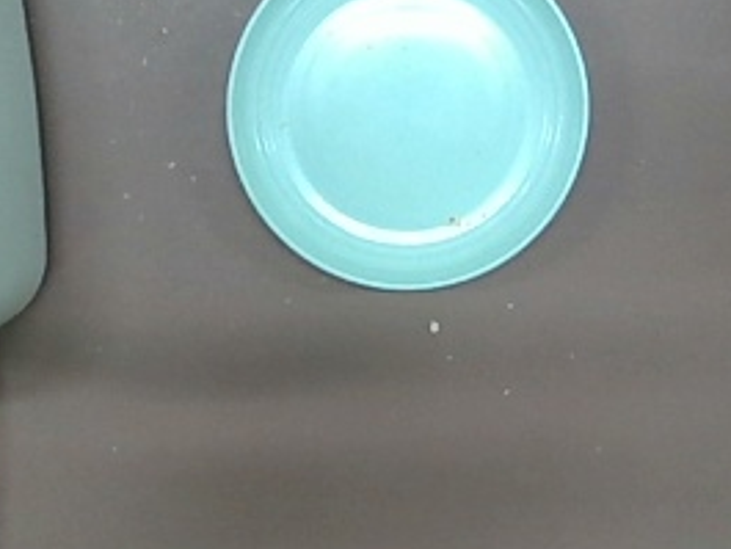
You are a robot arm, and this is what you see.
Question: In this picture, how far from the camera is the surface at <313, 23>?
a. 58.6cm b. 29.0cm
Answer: a.

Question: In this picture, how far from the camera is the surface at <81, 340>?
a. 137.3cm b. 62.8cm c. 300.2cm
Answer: b.

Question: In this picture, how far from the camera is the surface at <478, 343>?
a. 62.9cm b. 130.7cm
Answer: a.

